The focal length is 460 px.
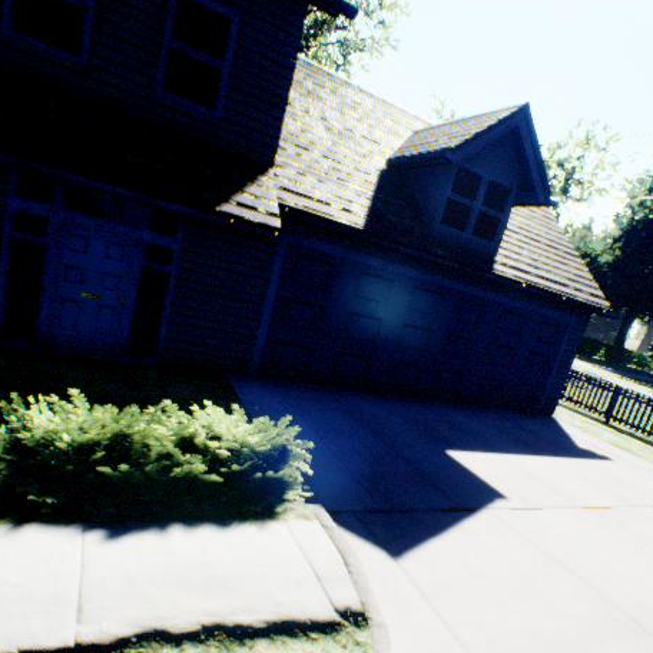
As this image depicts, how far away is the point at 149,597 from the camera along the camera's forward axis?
3063 millimetres

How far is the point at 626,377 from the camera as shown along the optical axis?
1556 inches

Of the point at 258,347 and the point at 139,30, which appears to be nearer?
the point at 139,30

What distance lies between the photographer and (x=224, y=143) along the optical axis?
27.6 feet

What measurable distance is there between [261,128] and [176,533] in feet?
23.3

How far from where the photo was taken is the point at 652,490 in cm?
857

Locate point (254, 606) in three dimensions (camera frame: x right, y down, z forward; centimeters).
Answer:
(-53, 205, 319)

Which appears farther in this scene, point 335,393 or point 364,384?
point 364,384

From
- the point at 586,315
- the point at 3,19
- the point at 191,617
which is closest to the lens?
the point at 191,617

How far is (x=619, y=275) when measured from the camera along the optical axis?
59.7 metres

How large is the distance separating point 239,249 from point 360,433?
13.4 feet

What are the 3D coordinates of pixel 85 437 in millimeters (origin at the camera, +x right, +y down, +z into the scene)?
(-2126, 1000, 4080)

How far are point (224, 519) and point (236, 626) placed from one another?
1.28 m

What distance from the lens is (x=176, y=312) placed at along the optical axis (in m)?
8.68

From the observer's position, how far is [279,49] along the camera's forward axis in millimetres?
8464

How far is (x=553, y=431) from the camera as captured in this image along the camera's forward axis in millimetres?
11465

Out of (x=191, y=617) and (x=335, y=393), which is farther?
(x=335, y=393)

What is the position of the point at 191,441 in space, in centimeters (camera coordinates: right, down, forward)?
(-133, 115, 449)

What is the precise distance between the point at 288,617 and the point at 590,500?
246 inches

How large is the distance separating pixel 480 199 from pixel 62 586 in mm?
10737

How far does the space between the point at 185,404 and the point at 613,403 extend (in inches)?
555

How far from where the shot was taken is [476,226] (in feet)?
37.0

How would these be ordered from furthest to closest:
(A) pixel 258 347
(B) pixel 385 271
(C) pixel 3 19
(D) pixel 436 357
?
1. (D) pixel 436 357
2. (B) pixel 385 271
3. (A) pixel 258 347
4. (C) pixel 3 19
